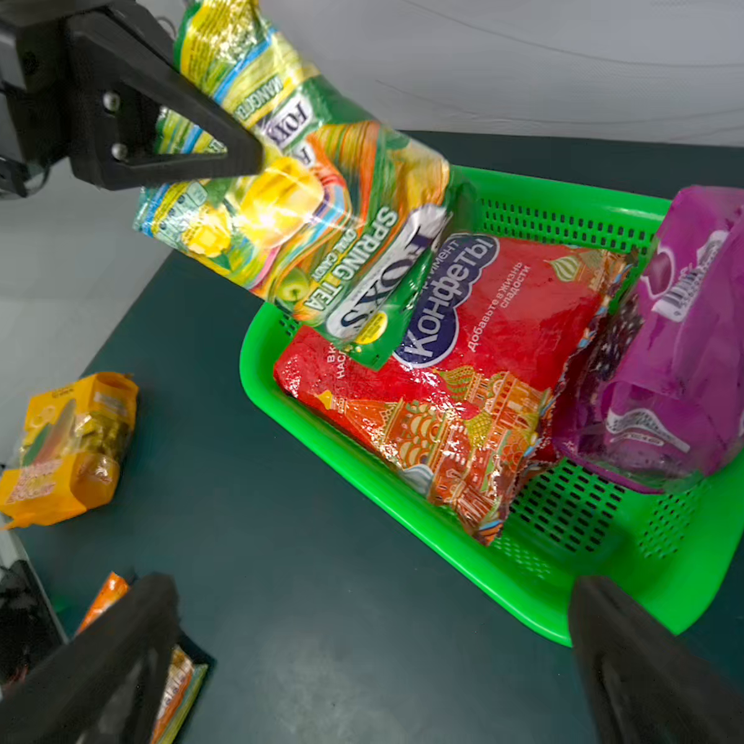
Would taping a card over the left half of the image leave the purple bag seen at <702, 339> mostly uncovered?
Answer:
Yes.
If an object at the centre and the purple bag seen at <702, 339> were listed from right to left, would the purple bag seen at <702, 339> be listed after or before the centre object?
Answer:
Before.
